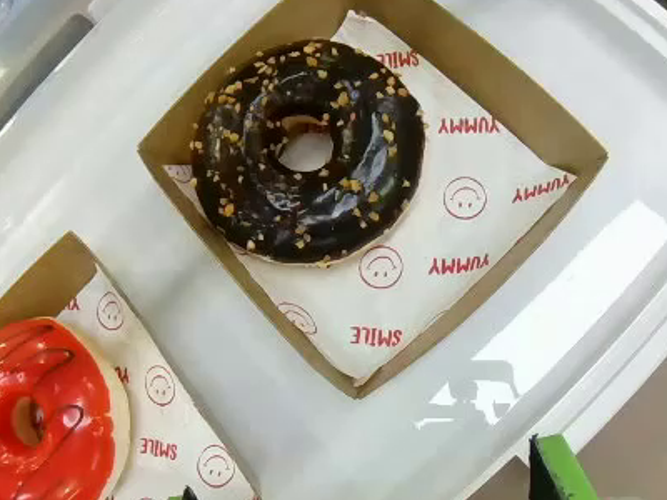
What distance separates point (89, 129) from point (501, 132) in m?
0.187

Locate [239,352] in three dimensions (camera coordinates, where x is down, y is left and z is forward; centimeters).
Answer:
(4.0, 3.7, 23.5)

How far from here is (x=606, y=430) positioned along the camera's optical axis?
0.751 feet

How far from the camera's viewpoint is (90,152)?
265 millimetres

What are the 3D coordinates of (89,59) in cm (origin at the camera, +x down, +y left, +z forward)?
(-9.2, 11.4, 26.1)

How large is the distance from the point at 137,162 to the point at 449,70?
0.474 feet

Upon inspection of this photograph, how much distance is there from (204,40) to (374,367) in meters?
0.169

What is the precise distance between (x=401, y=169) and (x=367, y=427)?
0.099 metres

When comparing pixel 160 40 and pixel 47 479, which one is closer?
pixel 47 479

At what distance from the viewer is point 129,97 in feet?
0.881

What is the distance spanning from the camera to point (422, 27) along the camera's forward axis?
249mm

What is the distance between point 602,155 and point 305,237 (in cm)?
12.4

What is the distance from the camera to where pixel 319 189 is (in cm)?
22.4

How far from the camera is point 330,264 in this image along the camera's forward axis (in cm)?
23.3

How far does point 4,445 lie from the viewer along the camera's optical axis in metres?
0.211

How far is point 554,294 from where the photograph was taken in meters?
0.231

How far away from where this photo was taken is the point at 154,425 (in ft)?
0.746

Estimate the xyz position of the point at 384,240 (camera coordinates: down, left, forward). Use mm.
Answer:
(-4, -20, 237)

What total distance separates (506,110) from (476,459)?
14.3 centimetres
